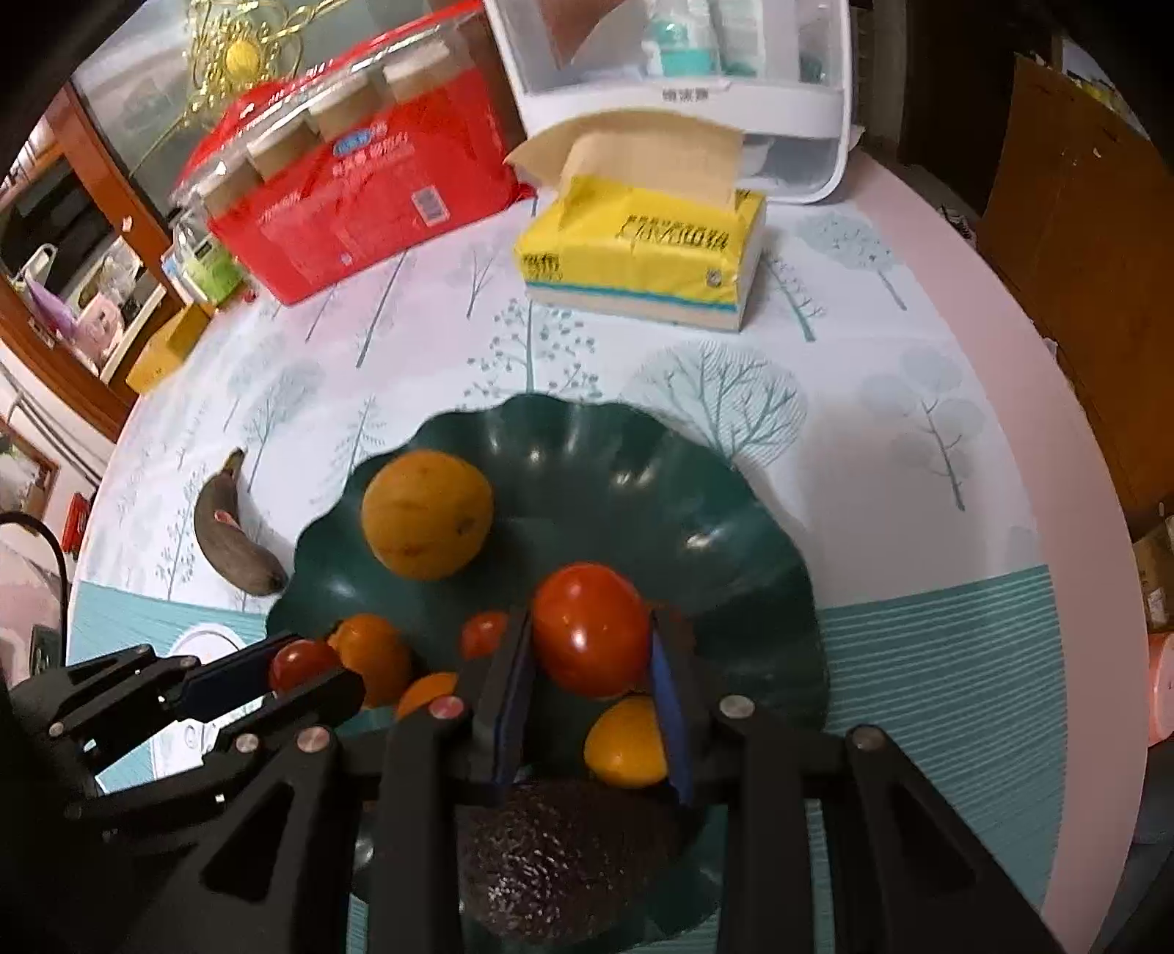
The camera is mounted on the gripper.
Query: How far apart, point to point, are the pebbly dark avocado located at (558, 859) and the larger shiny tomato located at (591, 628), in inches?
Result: 2.6 in
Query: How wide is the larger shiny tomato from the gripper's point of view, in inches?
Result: 1.2 in
